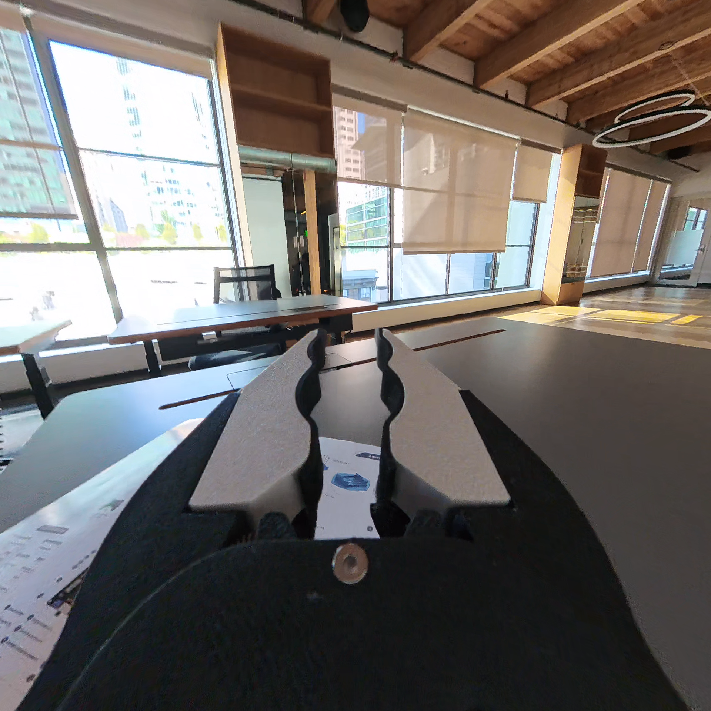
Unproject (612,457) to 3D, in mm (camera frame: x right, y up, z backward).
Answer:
(284, -113, -329)

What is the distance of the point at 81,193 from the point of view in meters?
2.60

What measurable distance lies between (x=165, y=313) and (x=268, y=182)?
1.96 metres

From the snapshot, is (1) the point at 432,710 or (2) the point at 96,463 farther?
(2) the point at 96,463

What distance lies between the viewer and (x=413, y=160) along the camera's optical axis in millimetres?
3970

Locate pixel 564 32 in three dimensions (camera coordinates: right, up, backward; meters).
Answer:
(2.182, 3.377, -3.114)

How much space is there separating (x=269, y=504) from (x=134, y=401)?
0.58 m

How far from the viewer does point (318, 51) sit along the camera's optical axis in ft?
9.70

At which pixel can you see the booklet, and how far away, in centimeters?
[346, 484], 30.5 centimeters

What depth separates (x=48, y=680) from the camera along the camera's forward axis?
0.137 ft

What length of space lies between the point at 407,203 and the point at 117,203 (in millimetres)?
3271

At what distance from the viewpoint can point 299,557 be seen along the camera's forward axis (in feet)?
0.17

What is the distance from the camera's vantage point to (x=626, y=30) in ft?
11.42

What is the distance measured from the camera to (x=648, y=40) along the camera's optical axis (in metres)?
3.41

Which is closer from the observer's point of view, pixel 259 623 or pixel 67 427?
pixel 259 623

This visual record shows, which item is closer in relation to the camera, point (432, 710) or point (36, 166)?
point (432, 710)

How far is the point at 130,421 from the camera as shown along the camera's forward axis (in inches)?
17.63

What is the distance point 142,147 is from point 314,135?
5.360 ft
